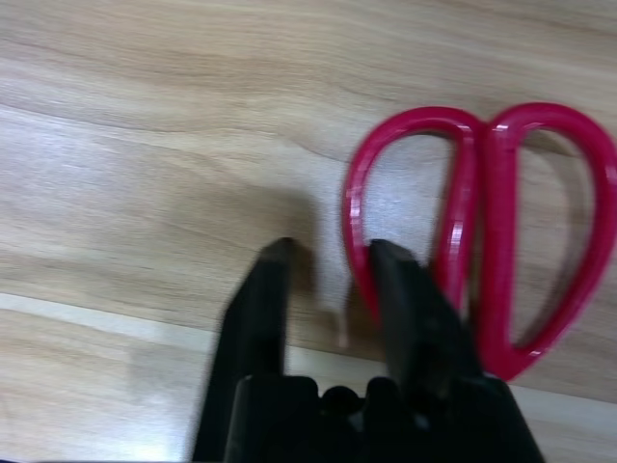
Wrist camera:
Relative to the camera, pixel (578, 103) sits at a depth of 122 mm.
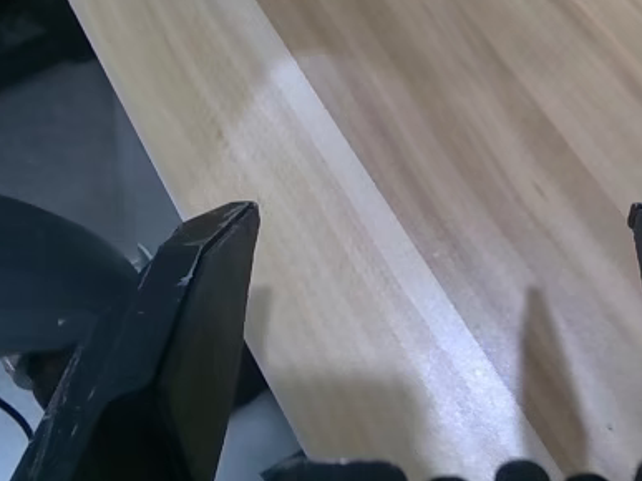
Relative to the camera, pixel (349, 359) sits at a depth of 174 mm.
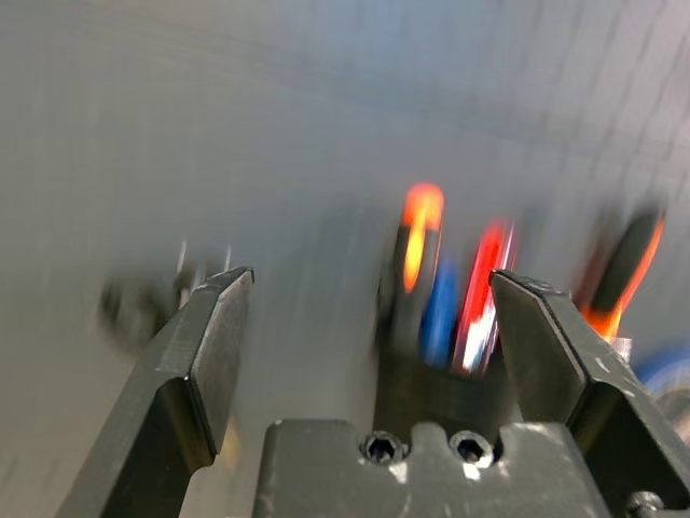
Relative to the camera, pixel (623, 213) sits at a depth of 289 mm.
